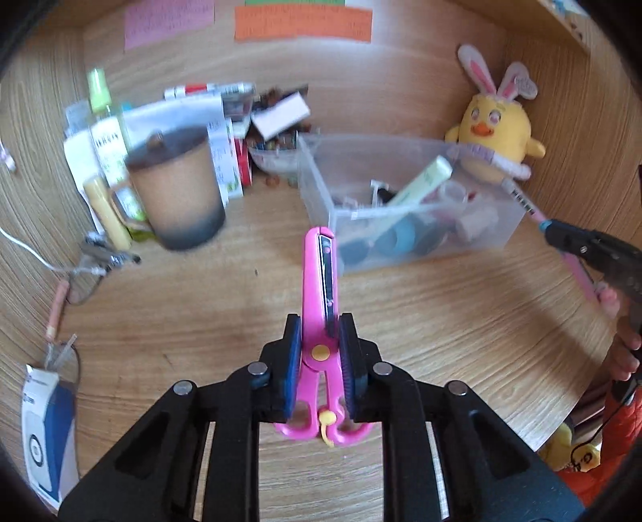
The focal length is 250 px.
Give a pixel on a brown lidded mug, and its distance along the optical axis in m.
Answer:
(177, 193), 0.192 m

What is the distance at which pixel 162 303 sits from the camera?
0.645 ft

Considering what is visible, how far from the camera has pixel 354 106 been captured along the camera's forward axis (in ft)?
1.18

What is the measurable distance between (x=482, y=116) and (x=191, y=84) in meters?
0.48

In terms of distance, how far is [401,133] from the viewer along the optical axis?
0.41 m

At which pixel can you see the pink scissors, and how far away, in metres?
(317, 277), 0.130 metres

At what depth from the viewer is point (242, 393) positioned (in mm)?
65

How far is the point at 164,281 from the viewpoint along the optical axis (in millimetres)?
214

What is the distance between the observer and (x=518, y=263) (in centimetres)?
24.3

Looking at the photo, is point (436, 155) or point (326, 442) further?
point (436, 155)

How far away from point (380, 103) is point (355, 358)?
426 millimetres

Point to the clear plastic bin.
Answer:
(317,177)

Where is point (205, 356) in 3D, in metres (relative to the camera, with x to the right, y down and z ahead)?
(-0.090, 0.076, 0.167)

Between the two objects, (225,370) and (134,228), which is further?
(134,228)

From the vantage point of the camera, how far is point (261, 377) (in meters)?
0.07

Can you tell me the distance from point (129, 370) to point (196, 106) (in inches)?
10.13

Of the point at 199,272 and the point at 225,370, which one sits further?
the point at 199,272

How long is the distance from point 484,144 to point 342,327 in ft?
1.34

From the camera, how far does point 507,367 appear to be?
6.13 inches

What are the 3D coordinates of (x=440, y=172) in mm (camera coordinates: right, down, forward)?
(83, -60, 149)

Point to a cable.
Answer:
(98, 271)

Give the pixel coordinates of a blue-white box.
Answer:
(44, 434)
